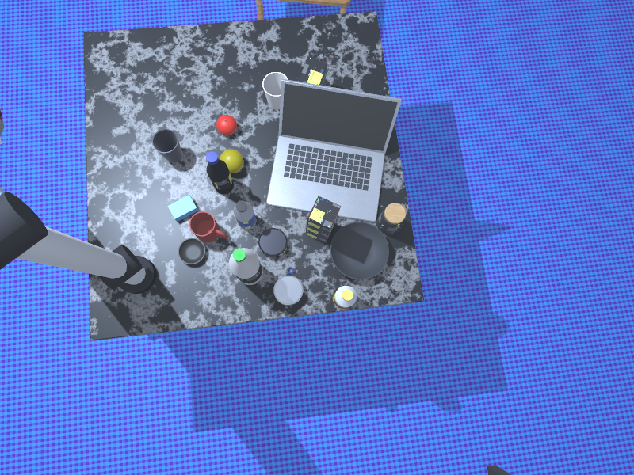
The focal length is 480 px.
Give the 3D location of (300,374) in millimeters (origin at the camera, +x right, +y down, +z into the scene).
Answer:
(-75, 628, 2205)

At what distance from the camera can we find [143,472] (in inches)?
82.12

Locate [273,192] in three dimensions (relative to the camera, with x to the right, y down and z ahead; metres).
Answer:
(-0.132, -0.137, 1.465)

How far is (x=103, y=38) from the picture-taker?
1559 mm

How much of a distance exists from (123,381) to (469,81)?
89.88 inches

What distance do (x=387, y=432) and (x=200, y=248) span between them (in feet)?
4.311

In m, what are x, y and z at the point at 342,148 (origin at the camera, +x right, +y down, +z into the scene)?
(0.081, -0.280, 1.506)

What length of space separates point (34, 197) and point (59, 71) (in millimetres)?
676

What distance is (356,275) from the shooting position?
4.619ft

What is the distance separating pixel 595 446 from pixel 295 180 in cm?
190.2

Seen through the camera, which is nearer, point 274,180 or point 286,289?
point 286,289

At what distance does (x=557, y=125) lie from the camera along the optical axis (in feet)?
8.323

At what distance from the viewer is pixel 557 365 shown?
227.1 centimetres

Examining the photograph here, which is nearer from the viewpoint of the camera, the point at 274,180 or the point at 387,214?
the point at 387,214

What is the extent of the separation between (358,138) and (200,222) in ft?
1.778

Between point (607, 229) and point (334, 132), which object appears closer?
point (334, 132)

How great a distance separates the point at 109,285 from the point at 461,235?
5.618 feet

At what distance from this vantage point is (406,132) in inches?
97.86

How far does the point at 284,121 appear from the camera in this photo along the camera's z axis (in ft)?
4.769

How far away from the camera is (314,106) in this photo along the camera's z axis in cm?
139.4

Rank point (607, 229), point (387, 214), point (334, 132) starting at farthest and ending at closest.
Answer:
point (607, 229) → point (334, 132) → point (387, 214)

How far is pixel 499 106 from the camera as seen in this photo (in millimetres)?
2544

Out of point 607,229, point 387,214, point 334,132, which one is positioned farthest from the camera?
point 607,229
